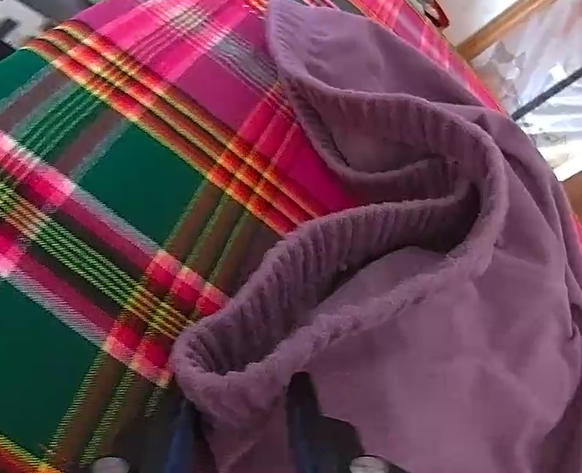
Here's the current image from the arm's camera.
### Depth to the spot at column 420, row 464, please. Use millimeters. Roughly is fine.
~163 mm

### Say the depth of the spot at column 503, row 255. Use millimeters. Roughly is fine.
~237 mm

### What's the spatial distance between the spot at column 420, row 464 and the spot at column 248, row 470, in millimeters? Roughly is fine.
~84 mm

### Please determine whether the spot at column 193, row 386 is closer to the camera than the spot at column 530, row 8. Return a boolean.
True

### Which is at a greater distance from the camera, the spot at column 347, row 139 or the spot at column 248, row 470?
The spot at column 347, row 139

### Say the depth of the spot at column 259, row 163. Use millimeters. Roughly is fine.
~182 mm

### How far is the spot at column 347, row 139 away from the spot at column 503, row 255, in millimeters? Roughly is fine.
~118 mm

